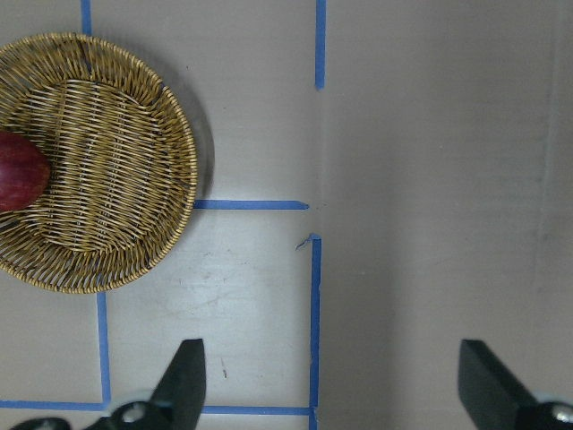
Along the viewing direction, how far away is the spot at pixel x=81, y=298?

0.458 m

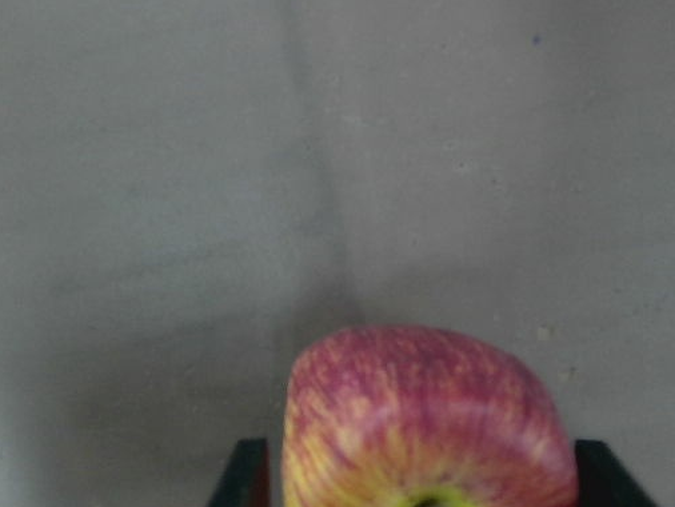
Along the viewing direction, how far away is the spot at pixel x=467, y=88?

0.152 m

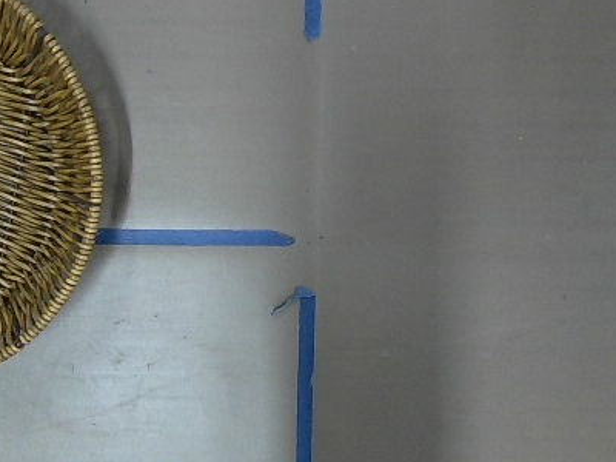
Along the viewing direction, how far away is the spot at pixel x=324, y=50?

0.426 m

